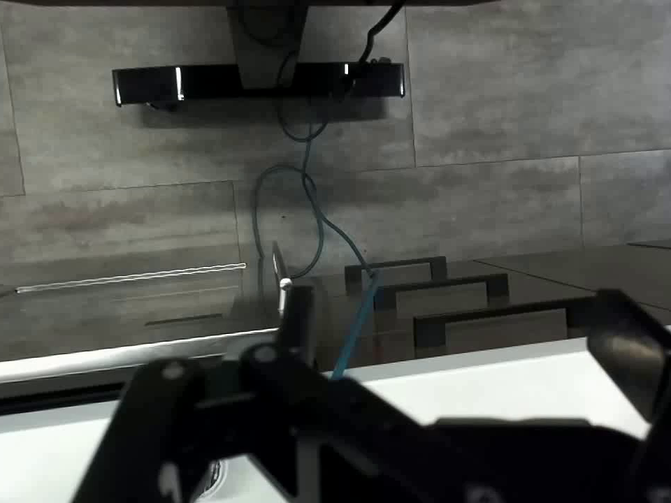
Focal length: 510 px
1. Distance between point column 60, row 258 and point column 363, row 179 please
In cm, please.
74.4 cm.
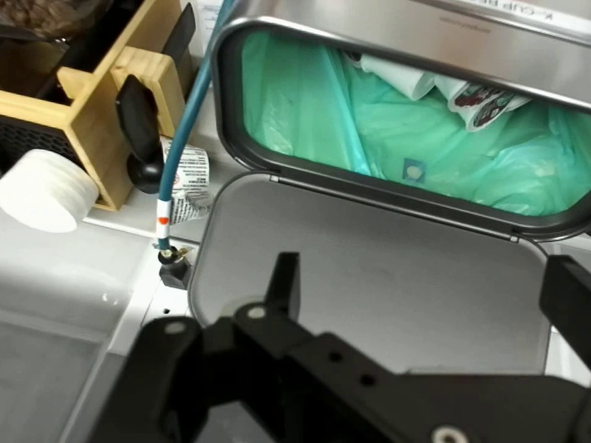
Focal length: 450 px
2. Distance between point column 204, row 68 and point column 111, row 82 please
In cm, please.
13.4 cm.
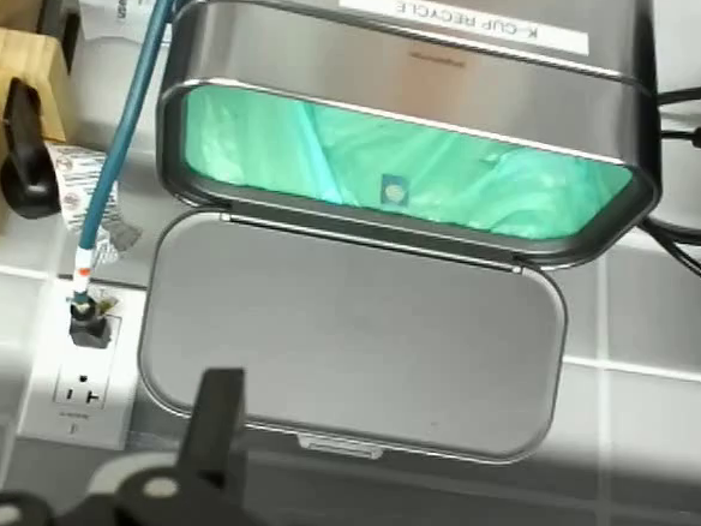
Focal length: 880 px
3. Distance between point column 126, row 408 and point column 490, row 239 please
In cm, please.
25.0 cm.
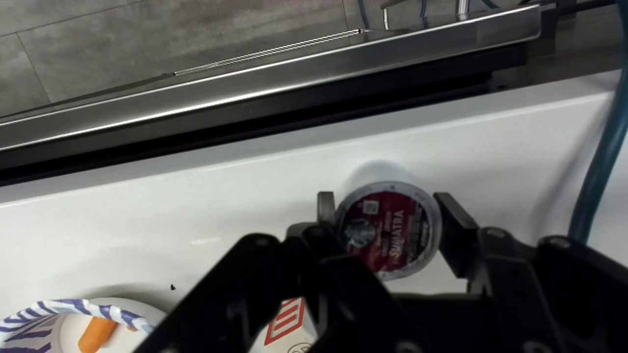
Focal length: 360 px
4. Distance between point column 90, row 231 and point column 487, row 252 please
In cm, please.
22.1 cm.
